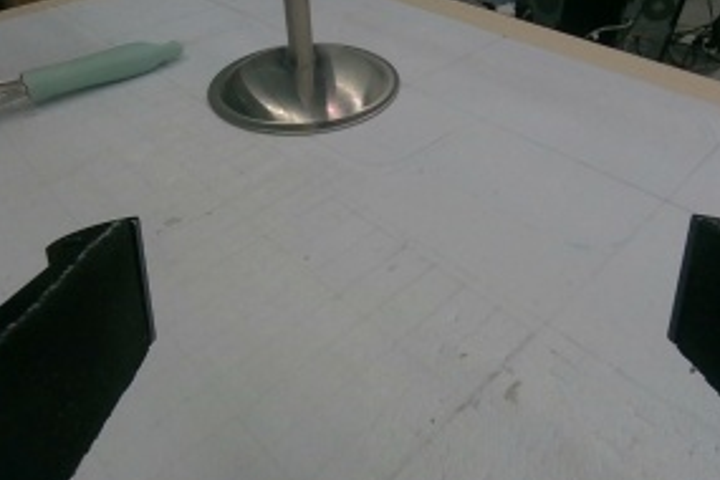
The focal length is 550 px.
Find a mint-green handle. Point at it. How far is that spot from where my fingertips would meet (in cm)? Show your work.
Where the fingertips would meet: pixel (393, 246), depth ≈ 11.2 cm
Mint-green handle: pixel (125, 61), depth ≈ 44.7 cm
Forward = object depth − fingertip depth = 44.7 − 11.2 = 33.5 cm
Right of the fingertips ≈ -19.3 cm
Down from the fingertips ≈ -13.1 cm
Distance = √(forward² + right² + down²) = √(33.5² + (-19.3)² + (-13.1)²) = 40.8 cm
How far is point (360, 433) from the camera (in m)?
0.211
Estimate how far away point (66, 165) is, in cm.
35.9
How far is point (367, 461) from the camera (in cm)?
20.3
